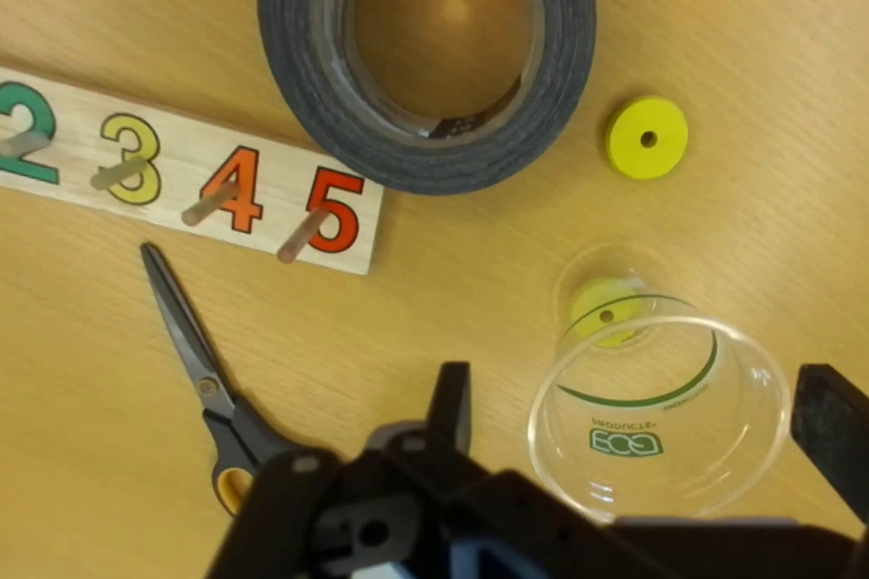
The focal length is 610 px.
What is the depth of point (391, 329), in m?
0.323
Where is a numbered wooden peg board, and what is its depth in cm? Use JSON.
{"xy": [105, 130], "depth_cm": 26.8}
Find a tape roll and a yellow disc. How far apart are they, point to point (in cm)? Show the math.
Tape roll: pixel (428, 155), depth ≈ 23.5 cm
Yellow disc: pixel (648, 126), depth ≈ 26.8 cm
Offset across the image ≈ 9.4 cm
Depth offset = 26.8 − 23.5 = 3.3 cm
Straight-line distance = √(offset across the image² + depth offset²) = √(9.4² + 3.3²) = 10.0 cm
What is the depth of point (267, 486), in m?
0.101
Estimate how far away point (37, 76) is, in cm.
26.1
